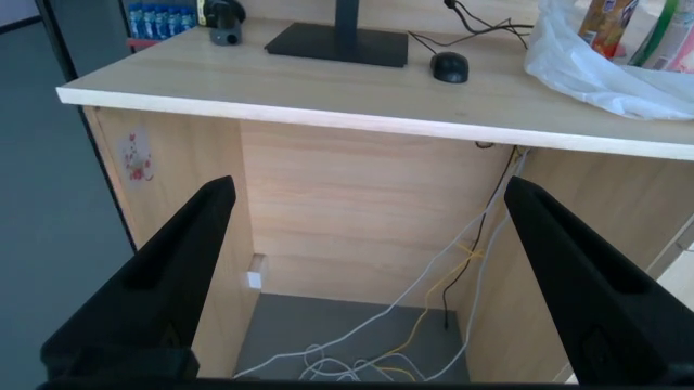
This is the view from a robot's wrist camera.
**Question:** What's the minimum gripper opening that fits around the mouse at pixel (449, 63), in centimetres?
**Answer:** It measures about 4.9 centimetres.

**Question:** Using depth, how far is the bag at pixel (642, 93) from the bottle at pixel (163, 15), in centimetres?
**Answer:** It's about 182.1 centimetres.

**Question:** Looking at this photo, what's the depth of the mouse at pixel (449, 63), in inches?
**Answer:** Around 19.0 inches.

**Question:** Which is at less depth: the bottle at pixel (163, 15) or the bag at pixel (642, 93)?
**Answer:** The bag.

